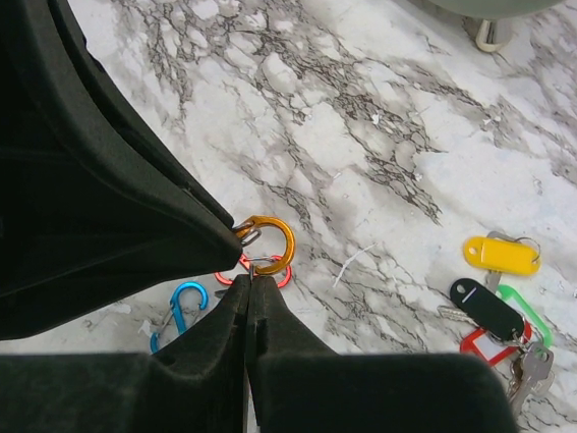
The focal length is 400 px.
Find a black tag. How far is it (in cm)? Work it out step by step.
Position in the image: (480, 305)
Edge pixels: (477, 322), (497, 296)
Span in pixels = sqrt((497 - 477)^2 + (322 - 296)^2) = 33 px
True span: about 2.2 cm
Distance = focal length * true span / span in pixels = 400 * 2.2 / 33 = 26.7 cm
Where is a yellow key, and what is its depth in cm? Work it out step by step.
Position in the image: (510, 257)
Edge pixels: (463, 249), (539, 262)
Span in pixels = sqrt((539 - 463)^2 + (262 - 249)^2) = 77 px
True span: about 5.1 cm
Distance = focal length * true span / span in pixels = 400 * 5.1 / 77 = 26.5 cm
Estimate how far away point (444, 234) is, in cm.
27.8
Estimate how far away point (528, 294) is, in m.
0.266
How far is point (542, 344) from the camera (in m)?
0.248
